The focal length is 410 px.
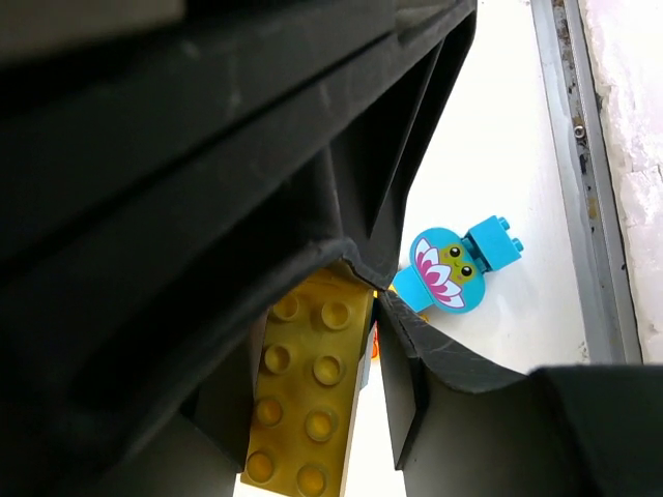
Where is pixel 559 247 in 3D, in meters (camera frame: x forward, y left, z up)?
(0.302, -0.169, 0.005)

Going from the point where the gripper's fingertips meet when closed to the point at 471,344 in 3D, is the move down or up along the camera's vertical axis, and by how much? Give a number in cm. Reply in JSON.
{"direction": "down", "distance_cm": 5.3}

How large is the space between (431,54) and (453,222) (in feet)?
0.838

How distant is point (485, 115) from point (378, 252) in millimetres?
263

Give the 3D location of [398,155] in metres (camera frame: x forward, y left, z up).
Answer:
(0.089, -0.014, 0.022)

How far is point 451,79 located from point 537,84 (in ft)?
0.893

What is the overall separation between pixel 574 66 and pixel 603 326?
0.197 metres

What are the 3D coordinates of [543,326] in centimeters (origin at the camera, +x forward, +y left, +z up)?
(30.1, -15.6, -5.4)

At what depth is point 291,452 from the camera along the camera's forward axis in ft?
0.334

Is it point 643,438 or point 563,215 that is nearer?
point 643,438

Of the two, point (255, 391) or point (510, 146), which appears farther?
point (510, 146)

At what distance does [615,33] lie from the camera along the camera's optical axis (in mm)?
299

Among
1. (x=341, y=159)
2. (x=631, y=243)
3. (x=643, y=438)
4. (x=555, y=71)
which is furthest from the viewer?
(x=555, y=71)

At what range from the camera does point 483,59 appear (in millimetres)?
323

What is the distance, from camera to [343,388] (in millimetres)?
105

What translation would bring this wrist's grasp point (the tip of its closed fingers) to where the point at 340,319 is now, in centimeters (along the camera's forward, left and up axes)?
(-4.0, -0.7, -0.1)

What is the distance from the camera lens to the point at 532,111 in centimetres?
31.2

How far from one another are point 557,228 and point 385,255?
0.803 feet

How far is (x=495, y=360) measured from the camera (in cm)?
30.8

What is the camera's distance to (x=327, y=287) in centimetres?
11.1

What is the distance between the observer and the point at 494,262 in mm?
253

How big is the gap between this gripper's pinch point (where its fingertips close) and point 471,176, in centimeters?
22.0

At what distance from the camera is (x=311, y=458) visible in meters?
0.101

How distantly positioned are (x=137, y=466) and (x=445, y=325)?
29.5 centimetres

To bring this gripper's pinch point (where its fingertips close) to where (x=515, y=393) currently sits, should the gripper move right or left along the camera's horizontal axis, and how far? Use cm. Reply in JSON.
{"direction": "right", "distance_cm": 2.0}

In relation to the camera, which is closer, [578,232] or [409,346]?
[409,346]

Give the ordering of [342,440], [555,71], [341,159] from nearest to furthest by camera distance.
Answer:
[341,159]
[342,440]
[555,71]
